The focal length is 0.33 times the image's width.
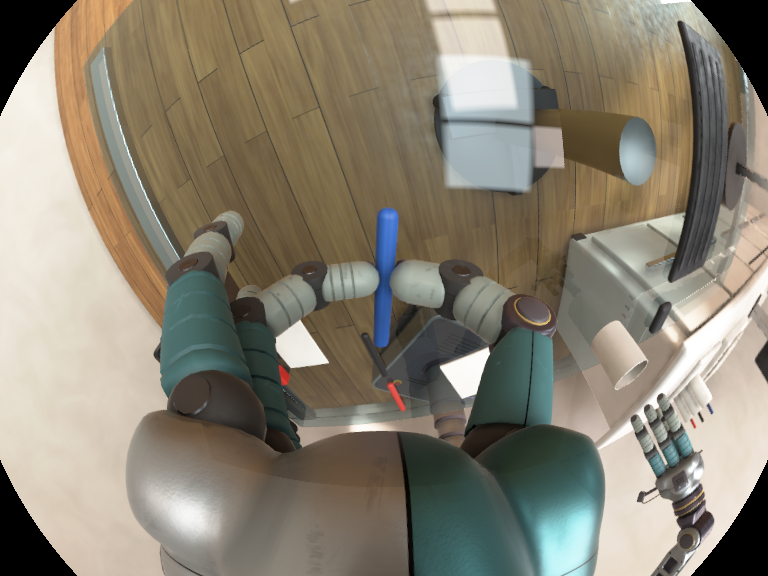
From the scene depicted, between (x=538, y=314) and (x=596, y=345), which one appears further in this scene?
(x=596, y=345)

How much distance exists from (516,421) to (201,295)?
0.415 feet

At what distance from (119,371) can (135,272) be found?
0.74 meters

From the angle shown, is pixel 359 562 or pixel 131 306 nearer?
pixel 359 562

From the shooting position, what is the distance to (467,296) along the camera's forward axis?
0.15m

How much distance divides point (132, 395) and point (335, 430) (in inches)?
66.69

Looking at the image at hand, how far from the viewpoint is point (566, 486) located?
34 millimetres

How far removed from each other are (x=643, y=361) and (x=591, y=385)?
0.96 metres

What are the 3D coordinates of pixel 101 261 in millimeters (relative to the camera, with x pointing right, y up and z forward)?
(-2081, 195, 1015)

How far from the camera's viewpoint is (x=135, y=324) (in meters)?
1.27

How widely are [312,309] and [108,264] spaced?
7.299 feet

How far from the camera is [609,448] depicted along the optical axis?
3.292 ft

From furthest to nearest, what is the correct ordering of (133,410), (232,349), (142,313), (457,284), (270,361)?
(142,313)
(133,410)
(457,284)
(270,361)
(232,349)

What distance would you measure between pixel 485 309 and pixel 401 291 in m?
0.06

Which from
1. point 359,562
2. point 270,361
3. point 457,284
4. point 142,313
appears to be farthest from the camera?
point 142,313

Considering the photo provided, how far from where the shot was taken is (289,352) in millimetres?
452

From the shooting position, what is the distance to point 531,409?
77 mm

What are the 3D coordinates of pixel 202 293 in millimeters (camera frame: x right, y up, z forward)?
(-70, -2, 81)

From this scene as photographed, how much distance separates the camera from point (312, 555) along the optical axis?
1.9 centimetres

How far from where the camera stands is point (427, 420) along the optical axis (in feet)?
5.76

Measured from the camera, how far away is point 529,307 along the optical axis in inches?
4.82

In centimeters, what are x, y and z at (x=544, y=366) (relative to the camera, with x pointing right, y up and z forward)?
(7.2, -3.5, 9.5)

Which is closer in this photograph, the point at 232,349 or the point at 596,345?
the point at 232,349
